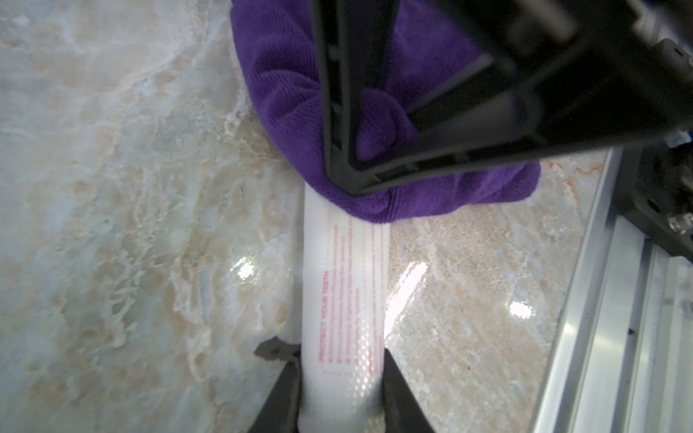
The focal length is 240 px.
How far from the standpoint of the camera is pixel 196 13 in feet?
0.425

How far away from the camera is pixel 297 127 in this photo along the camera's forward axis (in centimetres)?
8.7

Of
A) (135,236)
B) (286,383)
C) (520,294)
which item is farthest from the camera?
(520,294)

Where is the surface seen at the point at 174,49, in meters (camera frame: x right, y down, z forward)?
(-0.084, -0.078, 0.121)

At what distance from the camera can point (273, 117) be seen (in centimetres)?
9.1

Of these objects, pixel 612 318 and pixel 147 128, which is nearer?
pixel 147 128

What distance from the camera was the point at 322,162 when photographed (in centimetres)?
8.6

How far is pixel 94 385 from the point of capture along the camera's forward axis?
83 mm

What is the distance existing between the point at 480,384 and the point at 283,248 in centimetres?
10.8

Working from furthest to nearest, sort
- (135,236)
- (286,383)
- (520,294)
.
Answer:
(520,294) > (135,236) > (286,383)

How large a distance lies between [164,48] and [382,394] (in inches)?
6.80

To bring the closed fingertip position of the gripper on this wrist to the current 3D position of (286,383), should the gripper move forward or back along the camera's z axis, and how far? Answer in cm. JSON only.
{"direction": "back", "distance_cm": 2.1}

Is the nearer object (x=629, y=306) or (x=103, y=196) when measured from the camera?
(x=103, y=196)

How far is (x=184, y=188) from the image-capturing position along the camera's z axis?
106mm

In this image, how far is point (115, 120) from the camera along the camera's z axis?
4.21 inches

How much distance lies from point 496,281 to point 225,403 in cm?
13.5

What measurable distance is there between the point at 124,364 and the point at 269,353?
0.050 meters

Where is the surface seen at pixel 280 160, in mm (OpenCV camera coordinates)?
(-30, -26, 118)

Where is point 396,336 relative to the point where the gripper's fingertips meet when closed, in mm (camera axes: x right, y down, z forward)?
(24, 0, 14)

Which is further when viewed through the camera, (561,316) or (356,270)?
(561,316)

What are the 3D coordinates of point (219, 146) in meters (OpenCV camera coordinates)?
(-0.058, -0.031, 0.114)

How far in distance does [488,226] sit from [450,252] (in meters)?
0.030

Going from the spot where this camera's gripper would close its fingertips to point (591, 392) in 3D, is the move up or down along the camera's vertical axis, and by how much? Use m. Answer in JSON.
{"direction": "down", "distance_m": 0.035}

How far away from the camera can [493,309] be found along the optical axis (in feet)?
0.409

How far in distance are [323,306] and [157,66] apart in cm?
13.2

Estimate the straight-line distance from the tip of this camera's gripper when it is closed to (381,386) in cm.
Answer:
1.9

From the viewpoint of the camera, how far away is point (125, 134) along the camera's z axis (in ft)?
0.348
